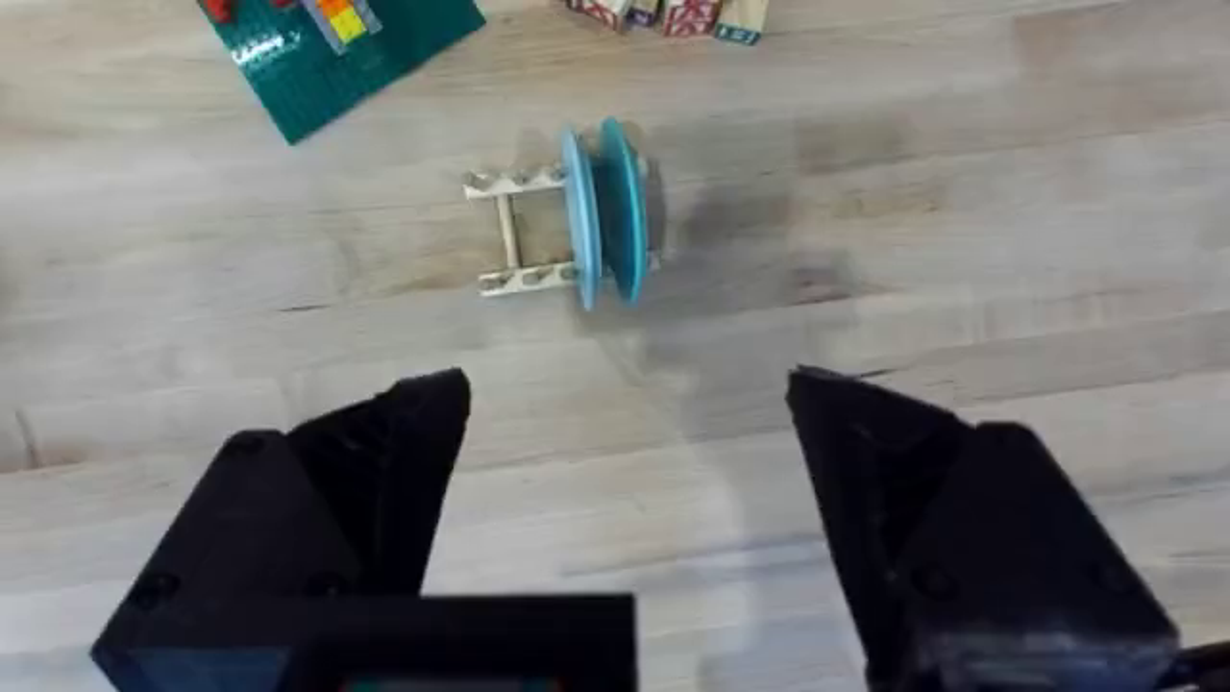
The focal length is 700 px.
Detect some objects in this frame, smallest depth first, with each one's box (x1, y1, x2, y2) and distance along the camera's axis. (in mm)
blue plate: [561, 129, 602, 311]; 385 mm
blue plate: [594, 117, 648, 304]; 398 mm
green lego baseplate: [211, 0, 484, 144]; 481 mm

